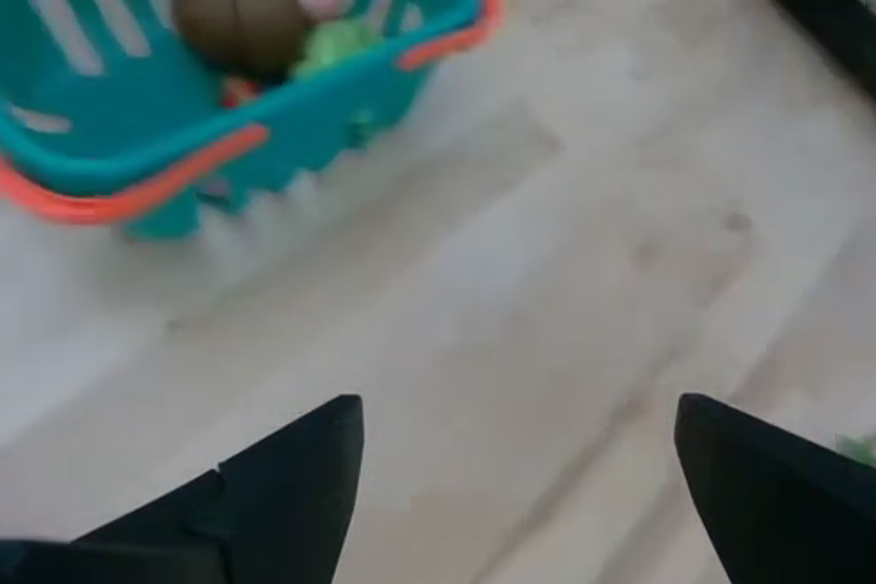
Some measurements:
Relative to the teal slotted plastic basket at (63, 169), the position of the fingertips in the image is lower.
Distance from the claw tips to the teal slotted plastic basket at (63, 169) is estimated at 18.4 centimetres.
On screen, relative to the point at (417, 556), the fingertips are higher.
